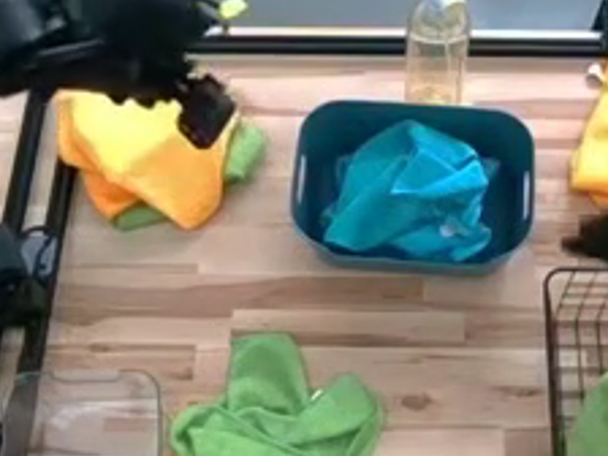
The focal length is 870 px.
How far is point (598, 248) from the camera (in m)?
0.709
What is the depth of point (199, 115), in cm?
80.0
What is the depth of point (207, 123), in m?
0.796
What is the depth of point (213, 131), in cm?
80.2
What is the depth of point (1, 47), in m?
0.658
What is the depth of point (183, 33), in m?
0.789
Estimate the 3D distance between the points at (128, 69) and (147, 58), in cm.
2.2
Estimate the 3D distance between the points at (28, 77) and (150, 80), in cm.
13.4
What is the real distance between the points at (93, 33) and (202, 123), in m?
0.140
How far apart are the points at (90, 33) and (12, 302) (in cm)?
39.5
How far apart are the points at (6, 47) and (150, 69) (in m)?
0.150
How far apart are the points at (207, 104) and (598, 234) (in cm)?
36.8
